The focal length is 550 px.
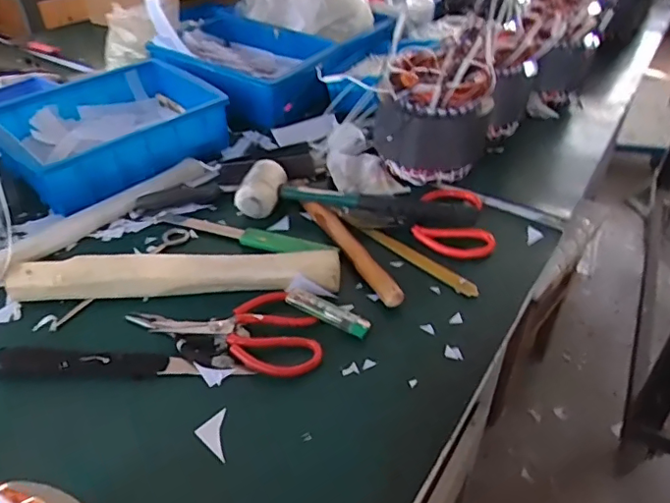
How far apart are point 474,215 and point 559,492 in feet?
2.649

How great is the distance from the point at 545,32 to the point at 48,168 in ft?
2.170

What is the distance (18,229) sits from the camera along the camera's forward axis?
655 millimetres

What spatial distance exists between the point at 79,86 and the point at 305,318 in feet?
1.705

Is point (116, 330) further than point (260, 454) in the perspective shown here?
Yes

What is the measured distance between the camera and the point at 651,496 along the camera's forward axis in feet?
3.680

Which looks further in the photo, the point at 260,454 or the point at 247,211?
the point at 247,211

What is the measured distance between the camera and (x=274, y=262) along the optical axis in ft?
1.844

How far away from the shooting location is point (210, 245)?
631 millimetres

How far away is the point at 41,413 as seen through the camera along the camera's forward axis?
0.449 m

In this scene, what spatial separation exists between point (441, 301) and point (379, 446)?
18.3cm

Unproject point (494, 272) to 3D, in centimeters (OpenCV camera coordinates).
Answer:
(17.4, 2.3, 59.3)

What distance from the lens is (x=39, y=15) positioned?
1.340 metres

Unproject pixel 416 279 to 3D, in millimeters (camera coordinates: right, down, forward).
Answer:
(88, 30, 592)

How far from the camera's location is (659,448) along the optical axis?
102.1 cm

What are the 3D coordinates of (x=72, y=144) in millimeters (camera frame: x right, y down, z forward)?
(-351, -143, 729)

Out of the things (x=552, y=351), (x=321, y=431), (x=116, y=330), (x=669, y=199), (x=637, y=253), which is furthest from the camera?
(x=637, y=253)

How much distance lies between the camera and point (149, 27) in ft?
2.815

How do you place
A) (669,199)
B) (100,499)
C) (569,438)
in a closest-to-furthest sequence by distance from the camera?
(100,499) < (569,438) < (669,199)

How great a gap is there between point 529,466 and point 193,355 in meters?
1.003

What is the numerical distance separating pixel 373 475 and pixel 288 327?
0.163 m

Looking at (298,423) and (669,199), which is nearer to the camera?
(298,423)

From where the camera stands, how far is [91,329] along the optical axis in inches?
20.72
